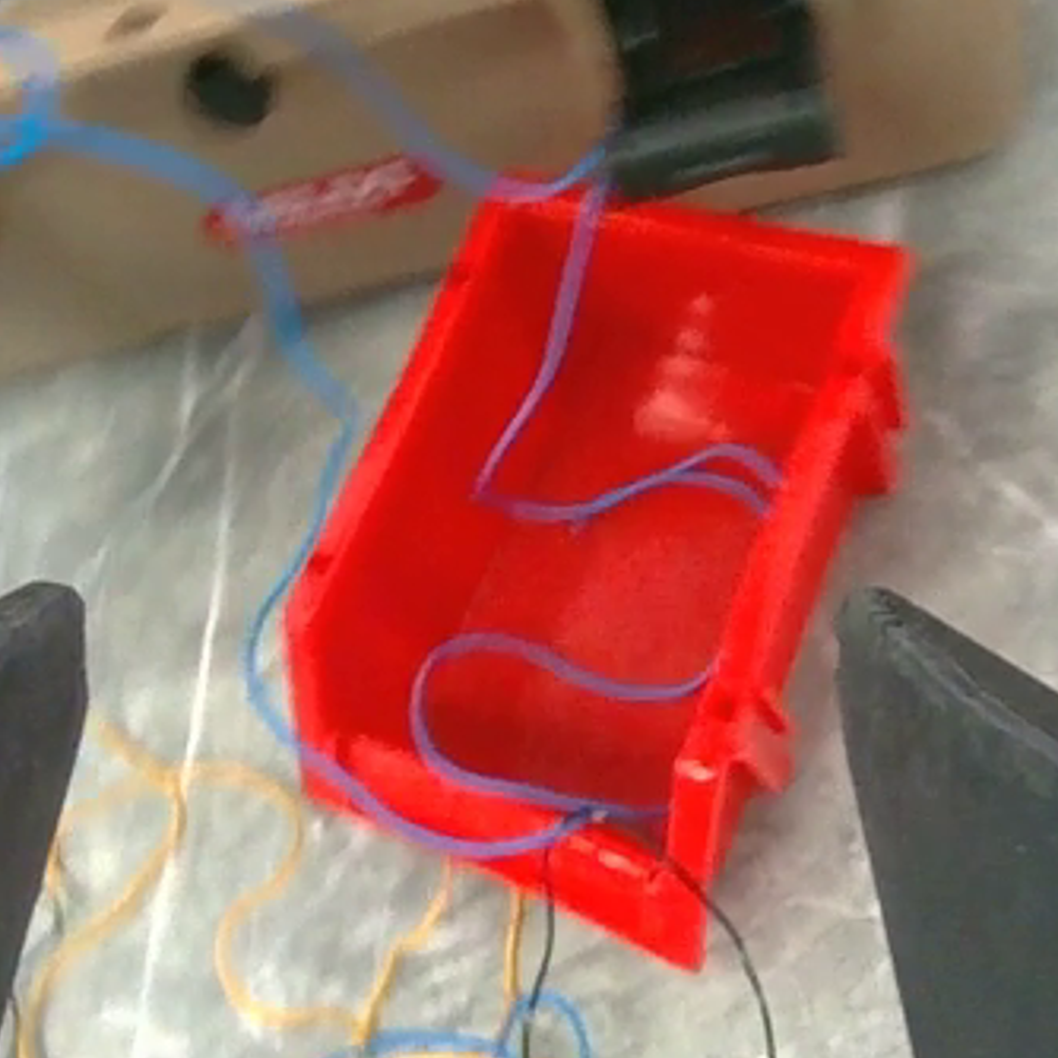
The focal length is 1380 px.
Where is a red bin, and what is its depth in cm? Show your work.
Position in the image: (720, 318)
Endpoints: (458, 859), (746, 217)
Span in pixels = √((746 - 458)² + (859 - 217)²) = 704 px
True span ≈ 18.4 cm
Depth = focal length · true span / span in pixels = 1380 · 18.4 / 704 = 36.1 cm
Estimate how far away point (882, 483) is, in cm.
38.3
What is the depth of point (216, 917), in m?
0.412
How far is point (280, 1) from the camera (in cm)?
31.1
